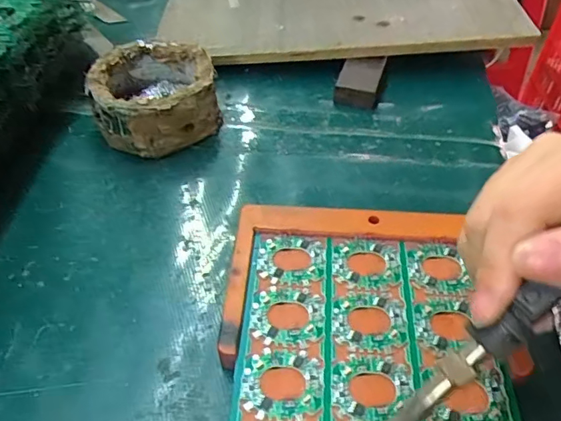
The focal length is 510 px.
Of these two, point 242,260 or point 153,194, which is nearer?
point 242,260

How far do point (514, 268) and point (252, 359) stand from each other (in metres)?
0.120

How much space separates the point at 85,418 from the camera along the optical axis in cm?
22.4

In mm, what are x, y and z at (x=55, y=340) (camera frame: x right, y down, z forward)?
(-110, 64, 248)

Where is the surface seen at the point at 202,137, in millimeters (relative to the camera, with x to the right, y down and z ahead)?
(-54, -50, 348)

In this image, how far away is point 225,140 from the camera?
351 mm

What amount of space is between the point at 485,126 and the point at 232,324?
23.7cm

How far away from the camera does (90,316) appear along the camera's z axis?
259 millimetres

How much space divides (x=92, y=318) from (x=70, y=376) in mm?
31

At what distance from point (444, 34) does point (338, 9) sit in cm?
9.5

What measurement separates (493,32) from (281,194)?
224 mm

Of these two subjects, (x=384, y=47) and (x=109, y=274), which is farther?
(x=384, y=47)

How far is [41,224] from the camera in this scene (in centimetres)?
29.7

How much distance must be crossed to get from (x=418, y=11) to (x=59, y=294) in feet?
1.135

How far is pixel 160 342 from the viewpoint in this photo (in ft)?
0.817

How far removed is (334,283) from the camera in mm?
259

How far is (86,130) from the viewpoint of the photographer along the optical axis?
1.153ft

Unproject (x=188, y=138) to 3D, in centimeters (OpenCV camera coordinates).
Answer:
(-6.1, -4.8, 33.8)

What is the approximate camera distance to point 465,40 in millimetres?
393

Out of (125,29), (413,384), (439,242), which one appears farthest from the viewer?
(125,29)

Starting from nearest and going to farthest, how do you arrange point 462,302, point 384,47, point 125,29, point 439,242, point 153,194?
point 462,302 < point 439,242 < point 153,194 < point 384,47 < point 125,29

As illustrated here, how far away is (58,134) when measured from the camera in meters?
0.346

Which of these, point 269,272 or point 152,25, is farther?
point 152,25
